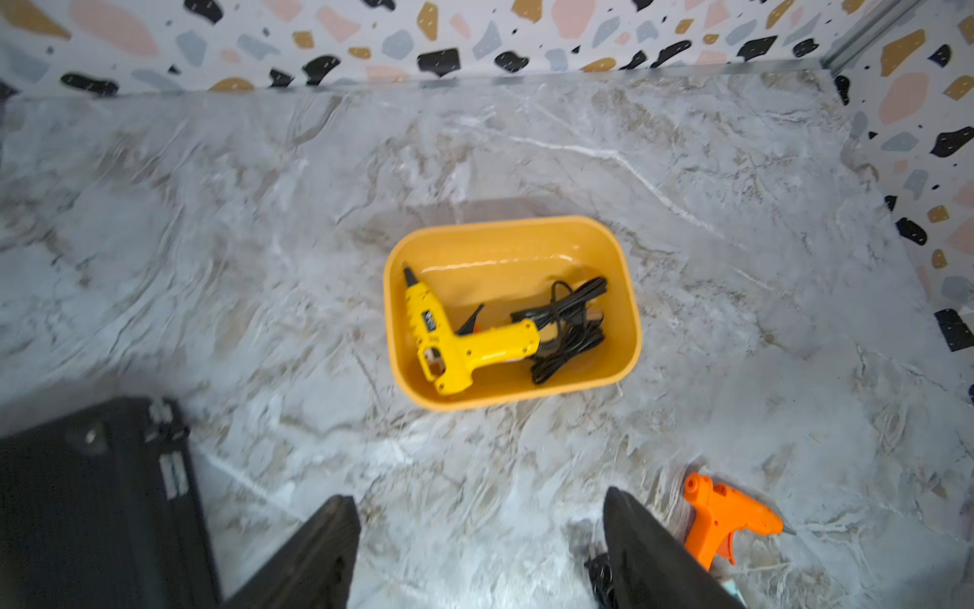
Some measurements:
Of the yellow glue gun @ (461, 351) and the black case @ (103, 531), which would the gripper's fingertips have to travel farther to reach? the black case
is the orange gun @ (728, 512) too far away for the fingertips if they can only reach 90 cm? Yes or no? no
